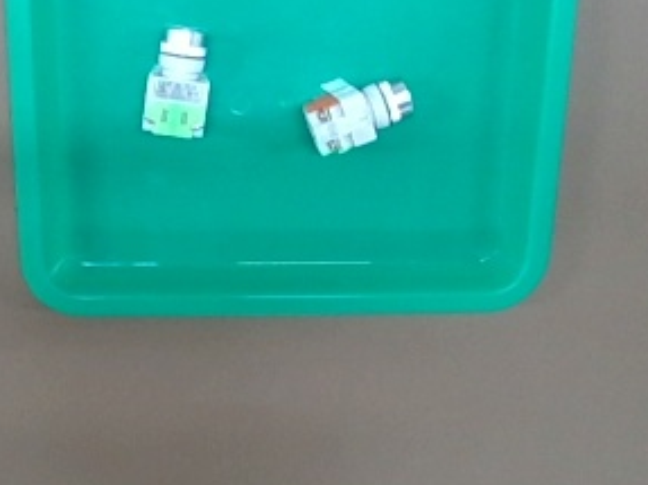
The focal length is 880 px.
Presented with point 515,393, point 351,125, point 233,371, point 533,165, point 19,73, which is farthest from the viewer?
point 515,393

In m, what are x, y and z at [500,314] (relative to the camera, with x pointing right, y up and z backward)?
(0.116, -0.048, -0.613)

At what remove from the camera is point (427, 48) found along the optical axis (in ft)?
1.808

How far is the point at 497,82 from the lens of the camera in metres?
0.565

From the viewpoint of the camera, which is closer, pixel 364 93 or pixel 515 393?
pixel 364 93

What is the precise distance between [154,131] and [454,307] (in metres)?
0.221

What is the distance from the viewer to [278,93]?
543mm

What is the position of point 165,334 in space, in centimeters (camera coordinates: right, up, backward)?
(-10.6, -6.2, -57.8)

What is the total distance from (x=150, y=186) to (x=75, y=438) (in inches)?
7.34

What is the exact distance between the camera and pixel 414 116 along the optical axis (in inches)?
22.14

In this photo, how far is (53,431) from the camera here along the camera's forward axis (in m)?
0.585

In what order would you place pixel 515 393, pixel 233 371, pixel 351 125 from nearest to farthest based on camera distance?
pixel 351 125, pixel 233 371, pixel 515 393

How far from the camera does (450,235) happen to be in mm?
590

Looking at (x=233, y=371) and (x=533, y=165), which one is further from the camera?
(x=233, y=371)

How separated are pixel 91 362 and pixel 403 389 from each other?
0.213 m

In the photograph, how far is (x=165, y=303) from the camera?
1.781 ft

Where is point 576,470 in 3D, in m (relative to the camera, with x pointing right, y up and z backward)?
(0.177, -0.162, -0.659)

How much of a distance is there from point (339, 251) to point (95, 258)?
15.9 cm

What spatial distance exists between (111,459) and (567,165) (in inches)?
14.30

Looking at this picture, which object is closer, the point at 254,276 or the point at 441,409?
the point at 254,276

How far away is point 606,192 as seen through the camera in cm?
60.1

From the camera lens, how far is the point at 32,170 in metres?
0.501

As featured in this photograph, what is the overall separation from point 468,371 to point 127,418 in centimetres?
23.6
